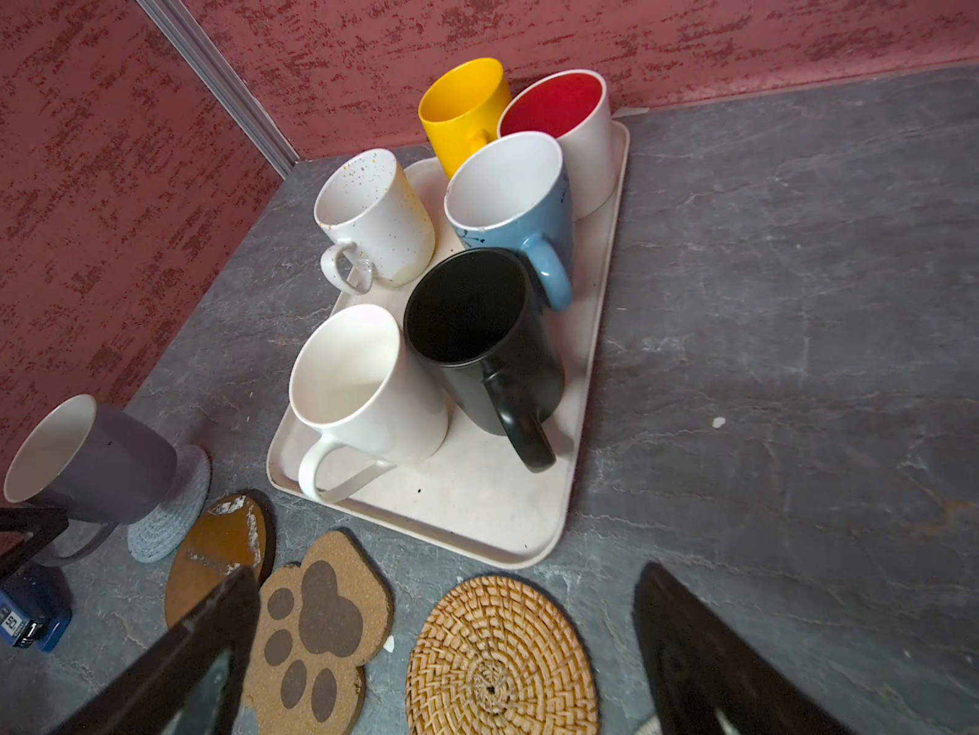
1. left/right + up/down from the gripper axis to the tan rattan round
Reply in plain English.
Move the gripper 34 mm right and 161 mm down.
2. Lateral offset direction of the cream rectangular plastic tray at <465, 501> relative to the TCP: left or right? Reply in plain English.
Looks like right.
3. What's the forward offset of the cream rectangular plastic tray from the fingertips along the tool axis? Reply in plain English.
Approximately 151 mm.
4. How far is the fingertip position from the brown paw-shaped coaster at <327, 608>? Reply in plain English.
Something like 240 mm.
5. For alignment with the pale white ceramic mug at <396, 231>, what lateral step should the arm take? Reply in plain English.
It comes to 35 mm left.
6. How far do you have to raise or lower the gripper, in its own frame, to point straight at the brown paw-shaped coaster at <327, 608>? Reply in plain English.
For the arm to point straight at the brown paw-shaped coaster at <327, 608>, its up/down shift in the gripper frame is 191 mm down.
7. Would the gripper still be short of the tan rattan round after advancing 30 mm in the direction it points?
yes
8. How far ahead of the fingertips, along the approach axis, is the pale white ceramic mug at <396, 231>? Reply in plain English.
The pale white ceramic mug at <396, 231> is 315 mm ahead.
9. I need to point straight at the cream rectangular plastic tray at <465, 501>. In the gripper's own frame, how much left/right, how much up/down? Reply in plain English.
To line the gripper up with the cream rectangular plastic tray at <465, 501> in its own frame, it should move 21 mm right and 125 mm down.
